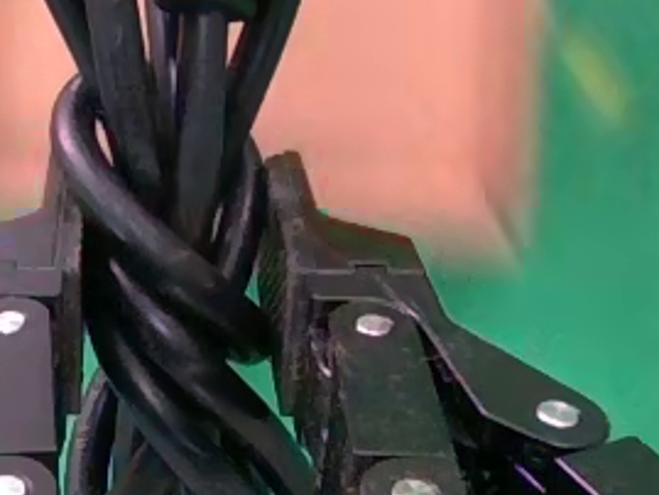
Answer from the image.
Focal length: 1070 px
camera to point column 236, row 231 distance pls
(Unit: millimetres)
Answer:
144 millimetres, roughly.
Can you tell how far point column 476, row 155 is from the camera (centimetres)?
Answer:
Maybe 27.5 centimetres.
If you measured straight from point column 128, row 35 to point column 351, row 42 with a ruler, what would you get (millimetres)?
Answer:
Roughly 155 millimetres.
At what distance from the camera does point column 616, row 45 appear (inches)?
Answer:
Roughly 10.7 inches.
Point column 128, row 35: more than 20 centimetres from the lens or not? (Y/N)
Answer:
N.
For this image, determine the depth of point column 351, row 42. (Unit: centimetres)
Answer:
Depth: 28.3 centimetres.
